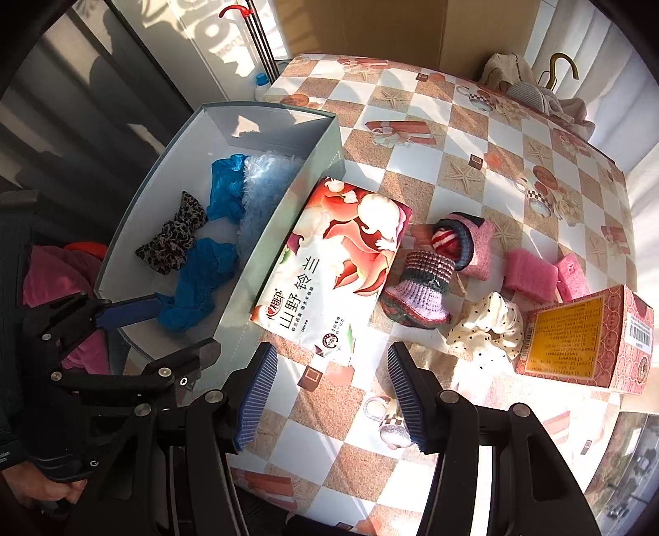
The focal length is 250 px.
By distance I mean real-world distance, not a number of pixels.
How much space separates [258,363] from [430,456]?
0.241m

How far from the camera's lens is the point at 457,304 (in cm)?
25.1

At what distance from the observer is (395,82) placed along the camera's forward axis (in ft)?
1.087

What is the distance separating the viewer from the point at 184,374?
0.362 feet

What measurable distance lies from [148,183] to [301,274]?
23.4 cm

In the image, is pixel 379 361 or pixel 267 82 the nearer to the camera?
pixel 379 361

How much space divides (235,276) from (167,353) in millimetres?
122

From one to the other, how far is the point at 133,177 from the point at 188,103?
1.394 feet

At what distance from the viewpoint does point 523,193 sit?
0.265 m

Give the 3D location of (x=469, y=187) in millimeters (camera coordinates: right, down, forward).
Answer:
(177, -121, 277)

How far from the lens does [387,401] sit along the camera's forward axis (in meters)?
0.240

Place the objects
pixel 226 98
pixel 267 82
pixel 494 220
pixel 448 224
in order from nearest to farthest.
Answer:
1. pixel 448 224
2. pixel 494 220
3. pixel 226 98
4. pixel 267 82

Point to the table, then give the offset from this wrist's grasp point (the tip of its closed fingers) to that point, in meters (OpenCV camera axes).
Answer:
(473, 135), offset (0.211, -0.256, 0.164)

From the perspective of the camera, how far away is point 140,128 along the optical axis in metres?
0.701

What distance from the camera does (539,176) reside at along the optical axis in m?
0.266

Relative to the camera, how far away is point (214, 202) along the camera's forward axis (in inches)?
10.70

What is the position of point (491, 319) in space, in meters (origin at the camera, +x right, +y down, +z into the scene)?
(0.147, 0.034, 0.200)

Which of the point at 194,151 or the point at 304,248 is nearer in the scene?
the point at 304,248
